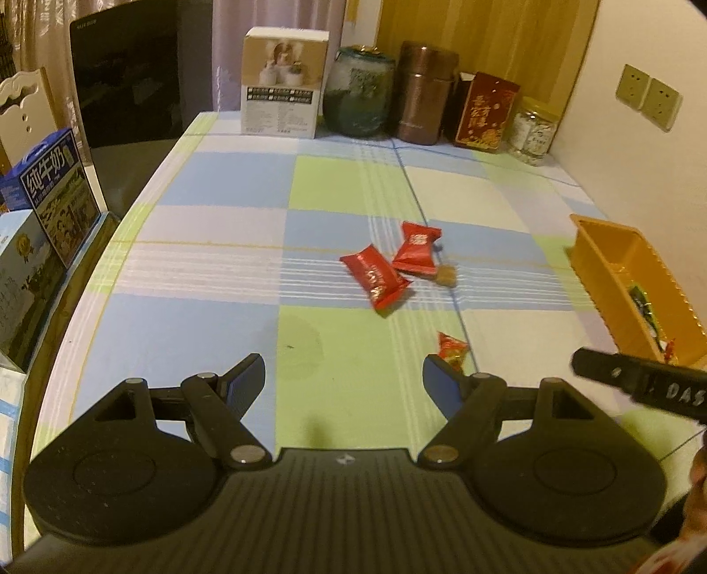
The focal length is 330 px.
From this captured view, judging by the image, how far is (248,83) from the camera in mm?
448

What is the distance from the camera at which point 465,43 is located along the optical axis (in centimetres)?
51.0

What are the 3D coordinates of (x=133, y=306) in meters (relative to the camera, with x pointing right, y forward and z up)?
(-0.197, 0.265, -0.025)

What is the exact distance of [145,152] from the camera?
2.238 feet

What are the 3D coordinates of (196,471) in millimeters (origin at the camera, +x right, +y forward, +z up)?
(-28, 51, -37)

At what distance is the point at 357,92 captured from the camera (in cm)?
49.8

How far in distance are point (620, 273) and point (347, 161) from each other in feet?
1.60

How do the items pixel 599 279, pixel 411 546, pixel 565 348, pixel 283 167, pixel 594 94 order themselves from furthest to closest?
pixel 594 94
pixel 283 167
pixel 599 279
pixel 565 348
pixel 411 546

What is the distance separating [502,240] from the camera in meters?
0.41

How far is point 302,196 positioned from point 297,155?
11.4 centimetres

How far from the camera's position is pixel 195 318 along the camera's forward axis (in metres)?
0.27

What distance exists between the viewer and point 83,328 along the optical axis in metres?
0.24

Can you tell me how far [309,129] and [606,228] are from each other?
506mm

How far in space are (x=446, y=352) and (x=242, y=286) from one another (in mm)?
194

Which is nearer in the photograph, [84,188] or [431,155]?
[431,155]

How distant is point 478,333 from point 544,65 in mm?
666

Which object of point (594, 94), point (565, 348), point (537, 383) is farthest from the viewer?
point (594, 94)

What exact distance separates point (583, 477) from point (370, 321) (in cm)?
25.4

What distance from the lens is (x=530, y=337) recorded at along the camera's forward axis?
30.2 centimetres

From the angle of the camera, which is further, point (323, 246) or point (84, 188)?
point (84, 188)

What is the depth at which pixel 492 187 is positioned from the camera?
50.8 cm

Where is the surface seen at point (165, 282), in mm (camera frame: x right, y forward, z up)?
(-174, 289, -3)

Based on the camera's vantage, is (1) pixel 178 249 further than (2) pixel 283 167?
No
